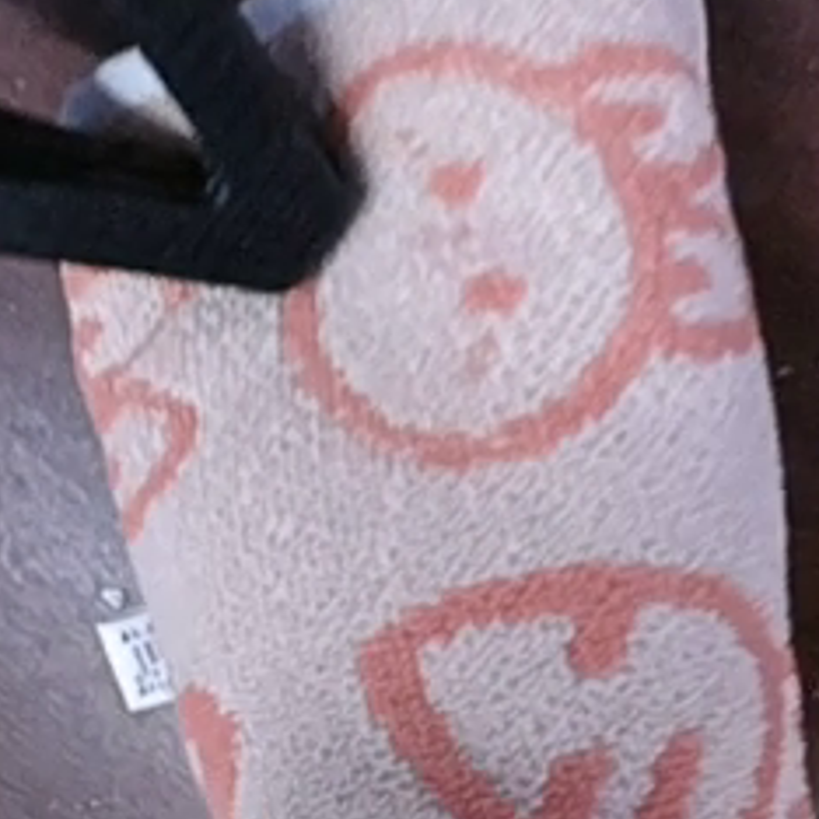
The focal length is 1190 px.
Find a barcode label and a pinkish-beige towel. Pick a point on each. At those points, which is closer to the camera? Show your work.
Barcode label: pixel (124, 663), depth ≈ 17.6 cm
Pinkish-beige towel: pixel (453, 495), depth ≈ 12.2 cm
Compare the depths: 12.2 < 17.6
Closer to the camera: pinkish-beige towel
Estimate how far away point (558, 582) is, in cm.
11.8
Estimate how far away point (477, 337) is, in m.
0.13
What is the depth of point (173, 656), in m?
0.13
